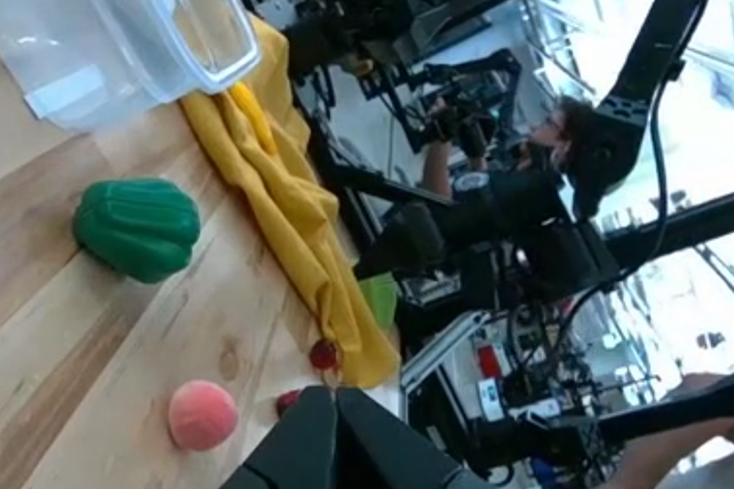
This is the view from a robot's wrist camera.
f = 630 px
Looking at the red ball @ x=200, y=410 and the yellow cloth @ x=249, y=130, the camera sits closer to the red ball.
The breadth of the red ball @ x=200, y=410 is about 32 mm.
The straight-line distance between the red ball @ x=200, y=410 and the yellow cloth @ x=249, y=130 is 270 mm.
